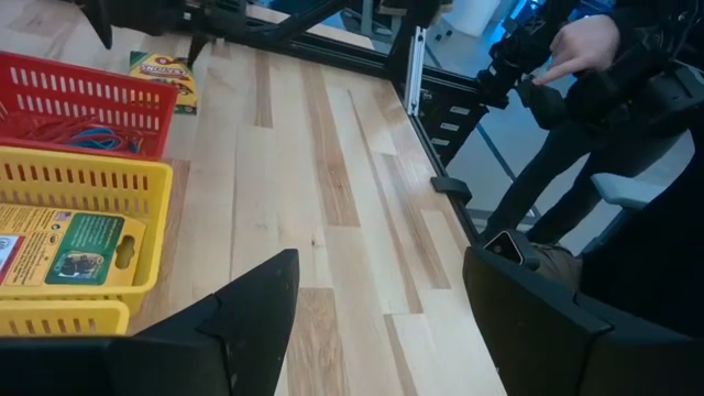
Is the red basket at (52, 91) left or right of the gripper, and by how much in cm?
left: 29
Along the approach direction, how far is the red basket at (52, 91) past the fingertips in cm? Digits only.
24
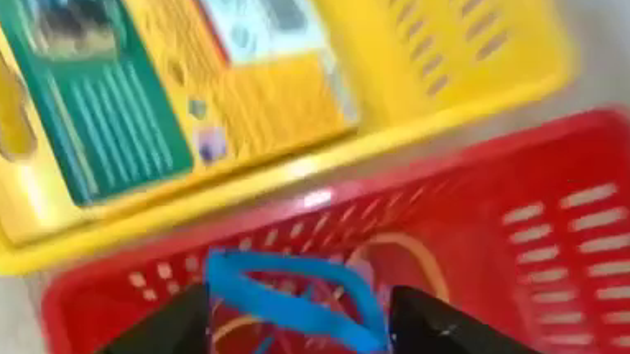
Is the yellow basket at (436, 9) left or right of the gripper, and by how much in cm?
right: 5
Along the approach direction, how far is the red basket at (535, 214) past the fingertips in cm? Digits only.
6
